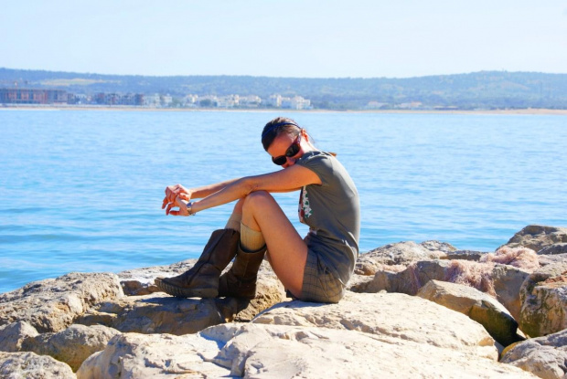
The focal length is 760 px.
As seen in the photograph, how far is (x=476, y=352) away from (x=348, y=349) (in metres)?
0.89

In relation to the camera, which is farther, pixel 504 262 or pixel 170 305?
pixel 504 262

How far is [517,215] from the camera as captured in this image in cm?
1501

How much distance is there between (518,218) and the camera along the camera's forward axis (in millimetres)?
14641

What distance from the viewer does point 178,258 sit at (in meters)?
10.5

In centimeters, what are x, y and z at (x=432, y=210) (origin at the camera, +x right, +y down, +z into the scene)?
(301, 43, 1551)

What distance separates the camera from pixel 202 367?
116 inches

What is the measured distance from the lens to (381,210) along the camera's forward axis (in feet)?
50.1

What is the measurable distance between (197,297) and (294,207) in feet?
33.8

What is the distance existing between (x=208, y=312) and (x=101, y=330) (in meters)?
0.59

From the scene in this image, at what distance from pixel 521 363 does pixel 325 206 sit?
1264mm

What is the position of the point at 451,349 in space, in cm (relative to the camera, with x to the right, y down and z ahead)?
(77, 73, 351)

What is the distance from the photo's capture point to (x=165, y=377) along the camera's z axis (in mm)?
2873

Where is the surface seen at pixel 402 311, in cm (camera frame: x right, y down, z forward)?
(60, 61, 382)

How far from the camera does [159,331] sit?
4.11 meters

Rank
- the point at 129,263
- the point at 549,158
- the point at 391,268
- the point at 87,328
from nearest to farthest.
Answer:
the point at 87,328 < the point at 391,268 < the point at 129,263 < the point at 549,158

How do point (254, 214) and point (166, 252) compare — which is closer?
point (254, 214)

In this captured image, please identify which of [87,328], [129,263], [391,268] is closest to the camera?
[87,328]

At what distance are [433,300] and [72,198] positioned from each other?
42.8 feet

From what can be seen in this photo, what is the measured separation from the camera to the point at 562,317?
165 inches

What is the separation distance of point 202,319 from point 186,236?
26.8ft

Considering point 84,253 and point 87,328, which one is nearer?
point 87,328

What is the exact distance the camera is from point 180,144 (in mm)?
37375
